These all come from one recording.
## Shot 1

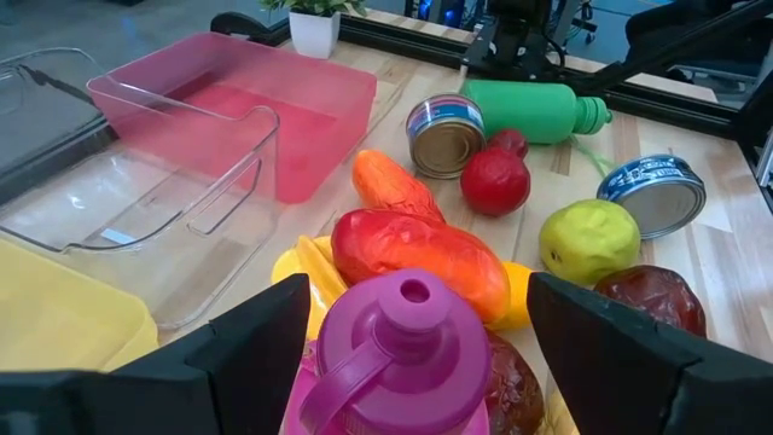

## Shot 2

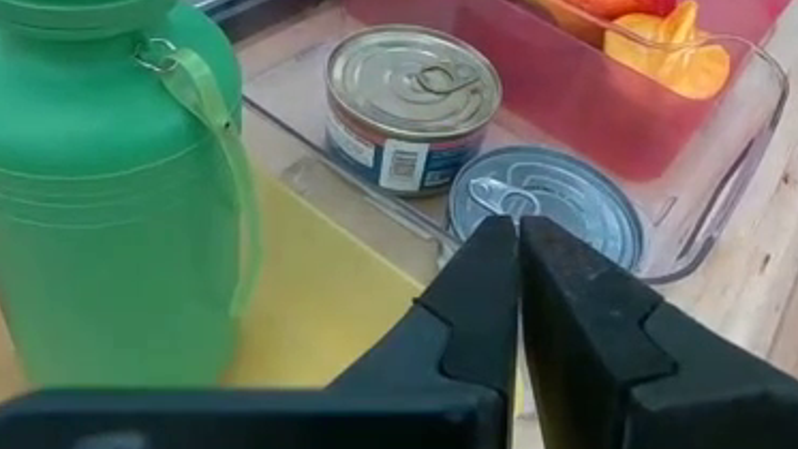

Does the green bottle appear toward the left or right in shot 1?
right

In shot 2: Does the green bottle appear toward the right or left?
left

